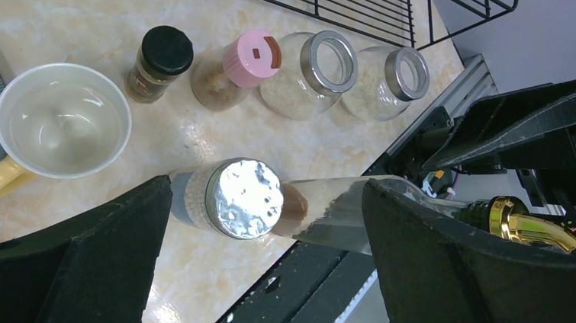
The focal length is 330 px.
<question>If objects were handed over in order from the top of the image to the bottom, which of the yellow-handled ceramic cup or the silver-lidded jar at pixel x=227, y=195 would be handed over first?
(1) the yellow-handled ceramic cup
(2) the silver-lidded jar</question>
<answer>(1)</answer>
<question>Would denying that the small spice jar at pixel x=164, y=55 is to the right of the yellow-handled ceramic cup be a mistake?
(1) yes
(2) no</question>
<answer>(1)</answer>
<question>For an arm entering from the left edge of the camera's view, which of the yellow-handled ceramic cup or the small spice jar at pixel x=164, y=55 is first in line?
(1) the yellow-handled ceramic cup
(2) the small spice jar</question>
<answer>(1)</answer>
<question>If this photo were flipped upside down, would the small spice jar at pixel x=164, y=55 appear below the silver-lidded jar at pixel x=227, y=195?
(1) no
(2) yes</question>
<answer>(2)</answer>
